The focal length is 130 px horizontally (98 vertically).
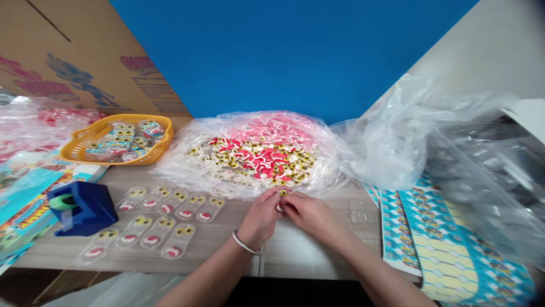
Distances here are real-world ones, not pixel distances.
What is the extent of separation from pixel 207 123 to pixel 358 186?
0.53m

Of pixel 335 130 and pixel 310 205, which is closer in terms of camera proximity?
pixel 310 205

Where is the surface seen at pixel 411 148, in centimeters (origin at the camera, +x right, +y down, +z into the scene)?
(43.9, -2.0, 40.6)

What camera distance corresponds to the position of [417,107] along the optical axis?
0.45 meters

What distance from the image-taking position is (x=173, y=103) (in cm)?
50.2

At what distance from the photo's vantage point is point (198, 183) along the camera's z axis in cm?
36.1

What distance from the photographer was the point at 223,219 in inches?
13.35

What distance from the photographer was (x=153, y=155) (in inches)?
15.04

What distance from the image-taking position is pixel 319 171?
37.5 centimetres

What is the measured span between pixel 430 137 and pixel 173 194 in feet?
2.64

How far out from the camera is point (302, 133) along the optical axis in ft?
1.35

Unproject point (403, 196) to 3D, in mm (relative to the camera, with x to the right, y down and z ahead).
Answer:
(401, 169, 392)

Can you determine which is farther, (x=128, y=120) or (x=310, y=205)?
(x=128, y=120)

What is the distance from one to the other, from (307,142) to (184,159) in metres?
0.38

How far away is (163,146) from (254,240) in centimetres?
41.7

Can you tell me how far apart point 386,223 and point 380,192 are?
0.347 ft

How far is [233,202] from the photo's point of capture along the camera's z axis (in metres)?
0.35

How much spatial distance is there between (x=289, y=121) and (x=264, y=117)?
8.3cm

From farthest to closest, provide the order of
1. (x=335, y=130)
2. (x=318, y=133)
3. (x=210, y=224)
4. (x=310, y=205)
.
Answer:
(x=335, y=130)
(x=318, y=133)
(x=210, y=224)
(x=310, y=205)

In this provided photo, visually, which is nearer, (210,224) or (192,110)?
(210,224)

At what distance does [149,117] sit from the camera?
0.44 m

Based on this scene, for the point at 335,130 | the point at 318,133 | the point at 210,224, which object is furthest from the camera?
the point at 335,130

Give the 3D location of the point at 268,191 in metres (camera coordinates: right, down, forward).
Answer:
(0.000, 0.122, 0.318)
